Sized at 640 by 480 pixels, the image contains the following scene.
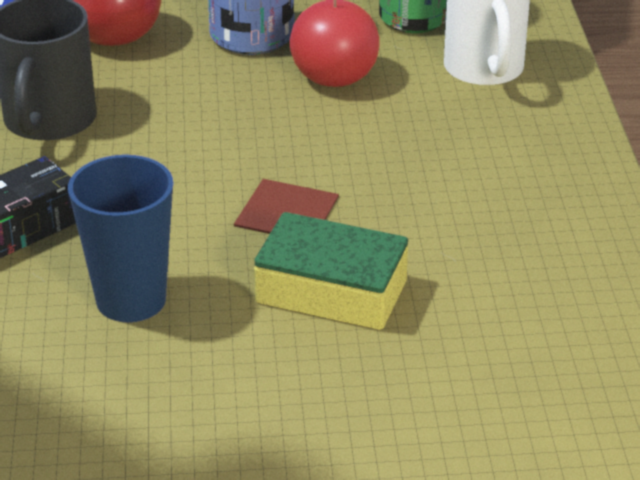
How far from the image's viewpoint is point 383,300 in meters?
1.084

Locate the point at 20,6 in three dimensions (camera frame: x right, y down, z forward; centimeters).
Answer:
(-23.3, -18.2, 128.3)

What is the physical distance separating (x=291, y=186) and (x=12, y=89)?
0.751 feet

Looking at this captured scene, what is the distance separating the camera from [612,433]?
1.022 m

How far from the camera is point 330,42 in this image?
4.258ft

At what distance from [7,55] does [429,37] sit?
0.369 m

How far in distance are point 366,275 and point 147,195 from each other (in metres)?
0.156

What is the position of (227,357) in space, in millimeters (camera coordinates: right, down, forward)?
(-61, 77, 1079)

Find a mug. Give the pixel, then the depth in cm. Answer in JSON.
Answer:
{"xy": [486, 40], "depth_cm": 132.1}

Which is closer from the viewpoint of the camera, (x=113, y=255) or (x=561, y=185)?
(x=113, y=255)

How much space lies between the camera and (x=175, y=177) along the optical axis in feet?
4.072

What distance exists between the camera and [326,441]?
1.017 metres

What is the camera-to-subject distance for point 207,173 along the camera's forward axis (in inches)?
49.03

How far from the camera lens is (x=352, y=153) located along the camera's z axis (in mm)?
1267

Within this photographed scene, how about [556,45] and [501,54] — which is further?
[556,45]

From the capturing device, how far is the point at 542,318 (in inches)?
43.71

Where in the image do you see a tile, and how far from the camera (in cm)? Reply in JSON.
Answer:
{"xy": [280, 201], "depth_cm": 121.2}

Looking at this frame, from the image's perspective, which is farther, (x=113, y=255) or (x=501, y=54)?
(x=501, y=54)

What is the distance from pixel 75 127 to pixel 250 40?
0.575 feet
